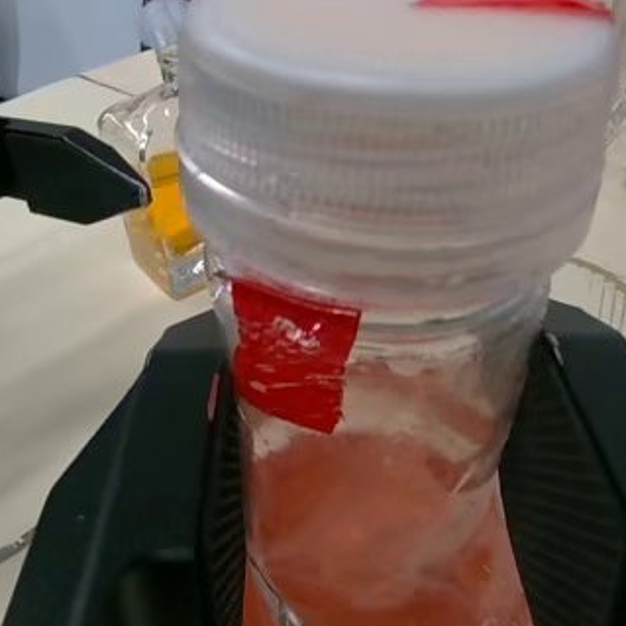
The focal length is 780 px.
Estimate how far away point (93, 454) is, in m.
0.064
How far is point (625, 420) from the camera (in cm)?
6.4
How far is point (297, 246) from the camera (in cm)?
6.2
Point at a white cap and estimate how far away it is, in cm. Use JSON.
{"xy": [381, 150], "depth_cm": 5.7}
